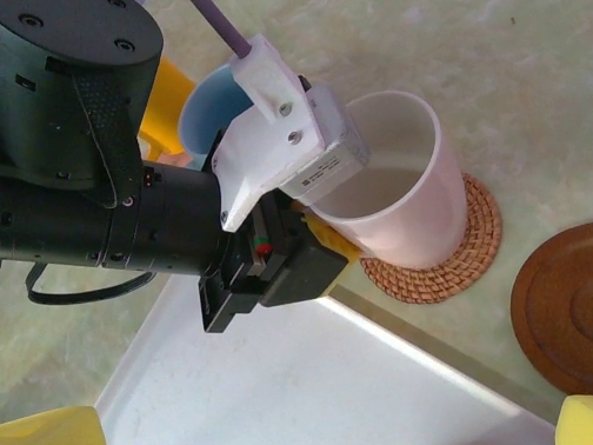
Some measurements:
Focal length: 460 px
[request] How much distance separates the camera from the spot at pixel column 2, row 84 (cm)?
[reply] 15.3 cm.
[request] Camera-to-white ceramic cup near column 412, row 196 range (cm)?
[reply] 21.7 cm.
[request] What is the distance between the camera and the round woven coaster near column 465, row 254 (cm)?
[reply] 31.3 cm.
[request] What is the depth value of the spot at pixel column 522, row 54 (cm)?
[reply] 35.6 cm.
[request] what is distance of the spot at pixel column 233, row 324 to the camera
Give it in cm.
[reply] 39.5 cm.
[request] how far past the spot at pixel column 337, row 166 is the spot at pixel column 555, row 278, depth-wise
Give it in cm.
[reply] 7.0 cm.
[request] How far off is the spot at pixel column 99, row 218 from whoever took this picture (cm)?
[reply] 20.5 cm.
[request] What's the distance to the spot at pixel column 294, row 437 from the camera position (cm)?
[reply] 32.8 cm.
